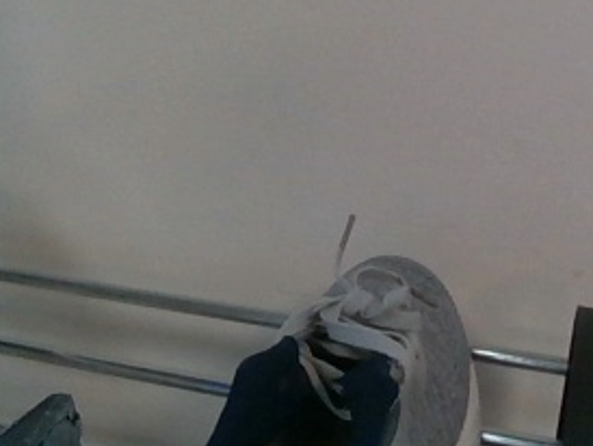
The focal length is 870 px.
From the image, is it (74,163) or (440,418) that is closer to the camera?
(440,418)

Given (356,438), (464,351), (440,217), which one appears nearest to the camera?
(356,438)

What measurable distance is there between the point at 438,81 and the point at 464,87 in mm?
14

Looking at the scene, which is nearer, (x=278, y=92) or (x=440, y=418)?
(x=440, y=418)

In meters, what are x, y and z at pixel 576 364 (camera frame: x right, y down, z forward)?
(0.117, 0.059, 0.352)

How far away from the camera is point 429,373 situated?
367mm

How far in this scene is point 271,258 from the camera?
0.540 meters

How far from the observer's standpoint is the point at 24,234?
1.926 feet

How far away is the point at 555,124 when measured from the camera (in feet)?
1.447

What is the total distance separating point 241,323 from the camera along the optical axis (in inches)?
21.57

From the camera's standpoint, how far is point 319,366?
1.090 ft

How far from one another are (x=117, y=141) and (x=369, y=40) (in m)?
0.171

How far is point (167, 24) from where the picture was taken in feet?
1.566

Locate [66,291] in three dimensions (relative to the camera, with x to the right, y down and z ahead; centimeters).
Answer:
(-15.1, 4.5, 58.1)

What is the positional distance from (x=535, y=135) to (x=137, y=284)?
11.09 inches

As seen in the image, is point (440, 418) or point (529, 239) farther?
point (529, 239)

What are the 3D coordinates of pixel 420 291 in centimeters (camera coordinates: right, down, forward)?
(5.8, 3.2, 39.4)

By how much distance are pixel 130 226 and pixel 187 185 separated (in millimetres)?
55

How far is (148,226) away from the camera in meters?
0.554

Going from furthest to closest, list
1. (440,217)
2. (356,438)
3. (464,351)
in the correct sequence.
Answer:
(440,217) → (464,351) → (356,438)

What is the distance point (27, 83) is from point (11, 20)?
3.8cm

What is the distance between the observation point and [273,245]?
0.533 meters

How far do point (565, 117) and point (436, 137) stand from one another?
70 mm
